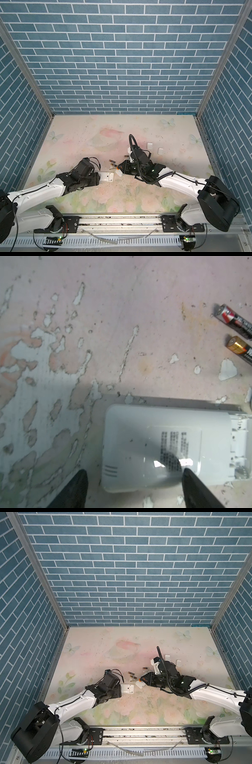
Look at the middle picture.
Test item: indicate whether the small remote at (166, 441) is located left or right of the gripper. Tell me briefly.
Right, that's it.
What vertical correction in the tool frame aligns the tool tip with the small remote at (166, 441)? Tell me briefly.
Estimate: 1.8 centimeters up.
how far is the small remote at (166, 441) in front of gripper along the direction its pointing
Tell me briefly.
1.0 centimeters more.
